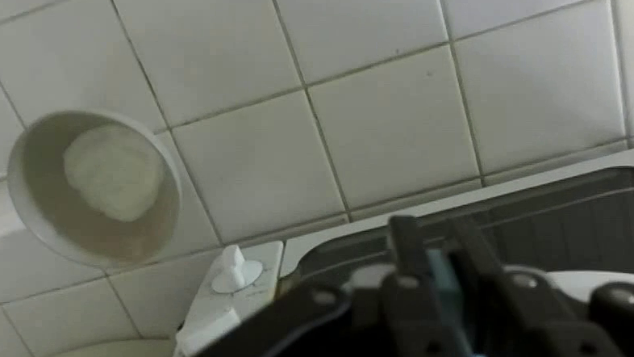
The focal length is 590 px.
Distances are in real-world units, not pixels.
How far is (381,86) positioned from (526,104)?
11.0 centimetres

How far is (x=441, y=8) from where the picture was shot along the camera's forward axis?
1.368 ft

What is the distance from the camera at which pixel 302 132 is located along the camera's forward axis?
46.2cm

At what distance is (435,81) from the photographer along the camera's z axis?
43.8 centimetres

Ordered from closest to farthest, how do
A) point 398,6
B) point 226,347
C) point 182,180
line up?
point 226,347, point 398,6, point 182,180

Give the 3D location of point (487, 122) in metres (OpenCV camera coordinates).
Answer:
(0.130, -0.043, 0.448)

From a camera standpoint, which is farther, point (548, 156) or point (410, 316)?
point (548, 156)

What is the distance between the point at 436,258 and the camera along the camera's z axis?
0.157 metres

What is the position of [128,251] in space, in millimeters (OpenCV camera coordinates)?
(-145, 56, 457)

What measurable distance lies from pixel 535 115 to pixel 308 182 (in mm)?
182

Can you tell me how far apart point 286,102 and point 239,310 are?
0.522 feet

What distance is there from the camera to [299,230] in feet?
1.635

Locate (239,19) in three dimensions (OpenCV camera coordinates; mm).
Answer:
(-55, -114, 429)

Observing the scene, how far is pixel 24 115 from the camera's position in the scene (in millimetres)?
470

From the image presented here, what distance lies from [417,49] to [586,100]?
132mm

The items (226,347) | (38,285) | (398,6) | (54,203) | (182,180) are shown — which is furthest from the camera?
(38,285)

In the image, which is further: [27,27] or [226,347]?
[27,27]

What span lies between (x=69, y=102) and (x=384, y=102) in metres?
0.243

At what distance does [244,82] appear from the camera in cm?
44.8

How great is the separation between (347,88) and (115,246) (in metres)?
0.216

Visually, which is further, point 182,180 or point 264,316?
point 182,180

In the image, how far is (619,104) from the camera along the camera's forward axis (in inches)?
17.17

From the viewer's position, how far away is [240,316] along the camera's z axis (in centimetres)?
39.3
